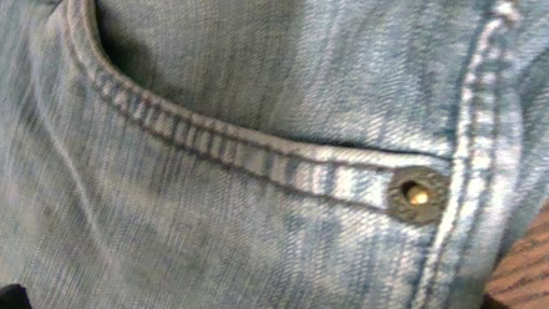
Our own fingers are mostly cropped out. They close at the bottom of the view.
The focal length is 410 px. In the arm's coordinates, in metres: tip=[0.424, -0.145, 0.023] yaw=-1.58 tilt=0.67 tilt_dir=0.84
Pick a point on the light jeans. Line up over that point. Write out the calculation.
Light jeans: pixel (194, 185)
Going straight down, the gripper lands at: (216, 306)
Gap right in the picture ≈ -0.008 m
Gap up in the picture ≈ 0.028 m
Picture right, in the arm's axes = (cos(yaw), sin(yaw)) = (cos(-1.58), sin(-1.58)) = (-0.009, -1.000)
Picture up, in the arm's axes = (-sin(yaw), cos(yaw)) = (1.000, -0.009)
Move = gap right × picture right + gap up × picture up = -0.008 × (-0.009, -1.000) + 0.028 × (1.000, -0.009) = (0.028, 0.008) m
New position = tip + move = (0.424, -0.145) + (0.028, 0.008) = (0.452, -0.137) m
Distance to move = √(0.028² + 0.008²) = 0.029 m
Lined up before the move (within 0.02 m)? 0.029 ≥ 0.02, so no
